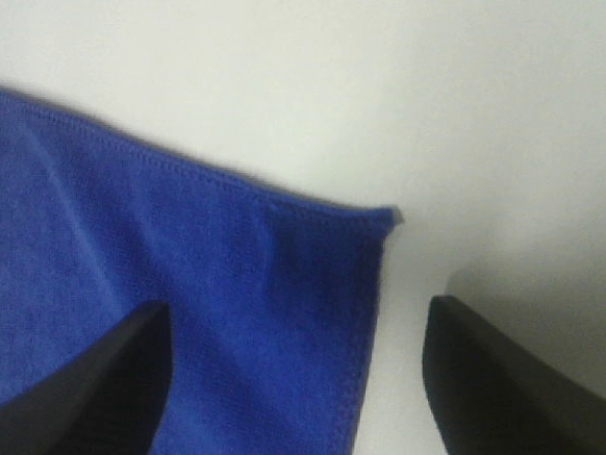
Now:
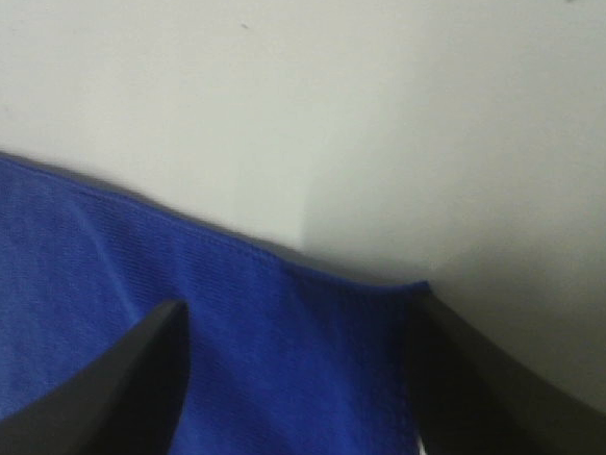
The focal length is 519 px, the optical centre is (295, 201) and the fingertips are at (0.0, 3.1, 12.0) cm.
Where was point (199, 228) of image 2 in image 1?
[159, 154]
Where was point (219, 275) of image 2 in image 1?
[179, 200]
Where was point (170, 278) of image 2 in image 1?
[126, 203]
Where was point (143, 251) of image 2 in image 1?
[97, 177]
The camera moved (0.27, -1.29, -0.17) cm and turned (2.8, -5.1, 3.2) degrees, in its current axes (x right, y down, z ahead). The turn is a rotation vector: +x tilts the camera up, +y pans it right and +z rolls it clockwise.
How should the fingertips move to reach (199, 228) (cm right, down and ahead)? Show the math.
Match in image 1: (159, 154)
Lens distortion: small
Without the rotation = (159, 154) rotated by (-2.8, 5.1, -3.2) degrees = (206, 186)
Disparity in y = 186 - 228 = -42 px
Pixels from centre = 186 - 201 = -15 px
Depth = (focal length * move down - pixels from centre * move ahead) / disparity = (519 * (-1.29) - (-15) * (-0.17)) / (-42) = (-669.51 - 2.55) / (-42) = -672.06 / (-42) = 16.0 cm
Right of the camera = (x - centre x) * depth / focal length = (199 - 295) * 16.0 / 519 = -3.0 cm
Down from the camera = (y - centre y) * depth / focal length = (228 - 201) * 16.0 / 519 = 0.8 cm
Offset = (right, down, depth) - fingertips = (-3.0, 0.8, 16.0) - (0.0, 3.1, 12.0) = (-3.0, -2.3, 4.0) cm
Would the fingertips close on that exact spot? no
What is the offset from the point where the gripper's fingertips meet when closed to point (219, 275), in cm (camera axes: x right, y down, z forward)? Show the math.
Match in image 1: (179, 200)
Lens distortion: small
Without the rotation = (179, 200) rotated by (-2.8, 5.1, -3.2) degrees = (227, 230)
Disparity in y = 230 - 275 = -45 px
Pixels from centre = 230 - 201 = 29 px
Depth = (focal length * move down - pixels from centre * move ahead) / disparity = (519 * (-1.29) - 29 * (-0.17)) / (-45) = (-669.51 - (-4.93)) / (-45) = -664.58 / (-45) = 14.8 cm
Right of the camera = (x - centre x) * depth / focal length = (219 - 295) * 14.8 / 519 = -2.2 cm
Down from the camera = (y - centre y) * depth / focal length = (275 - 201) * 14.8 / 519 = 2.1 cm
Offset = (right, down, depth) - fingertips = (-2.2, 2.1, 14.8) - (0.0, 3.1, 12.0) = (-2.2, -1.0, 2.8) cm
Would the fingertips close on that exact spot? no
